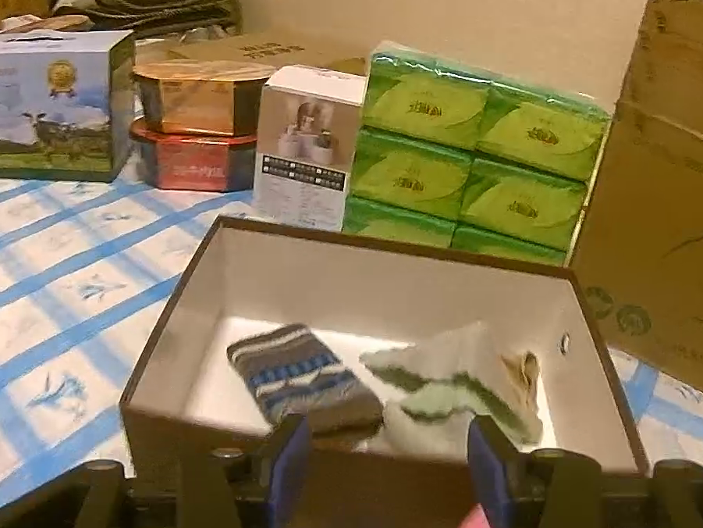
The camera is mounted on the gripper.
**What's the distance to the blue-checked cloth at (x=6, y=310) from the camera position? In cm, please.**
About 51.9 cm from the camera.

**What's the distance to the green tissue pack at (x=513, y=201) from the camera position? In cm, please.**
About 63.6 cm from the camera.

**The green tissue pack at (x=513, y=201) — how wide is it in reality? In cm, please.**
I'd estimate 8.0 cm.

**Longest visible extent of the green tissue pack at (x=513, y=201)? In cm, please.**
About 13.1 cm.

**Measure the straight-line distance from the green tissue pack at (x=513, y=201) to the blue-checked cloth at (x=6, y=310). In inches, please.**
I get 22.4 in.

